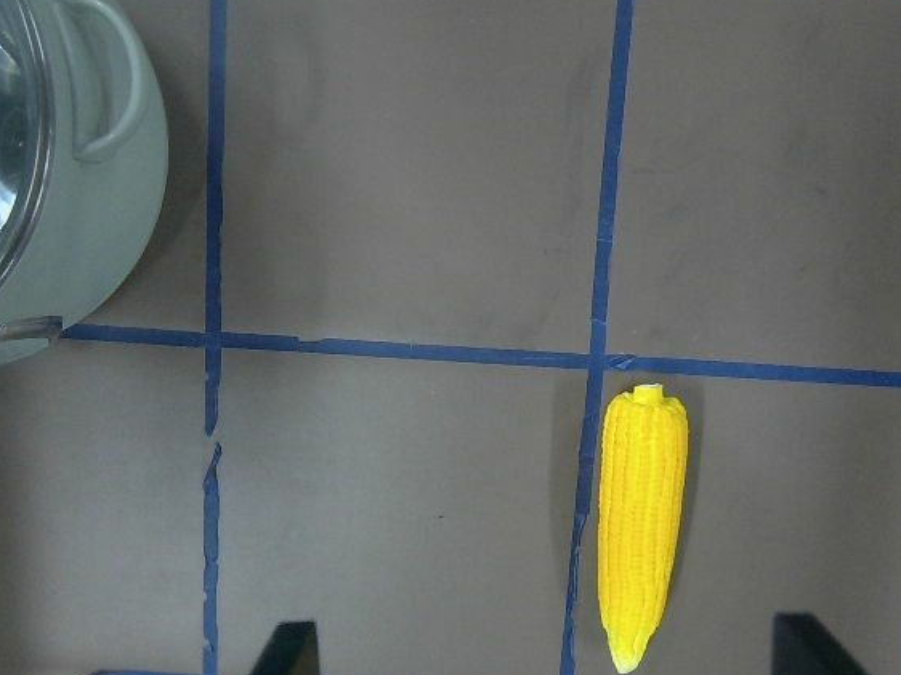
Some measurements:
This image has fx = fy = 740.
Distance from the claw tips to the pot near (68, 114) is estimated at 305 mm.
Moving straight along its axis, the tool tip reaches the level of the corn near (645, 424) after 275 mm.
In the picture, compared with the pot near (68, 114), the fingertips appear lower.
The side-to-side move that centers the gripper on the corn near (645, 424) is 78 mm to the right.
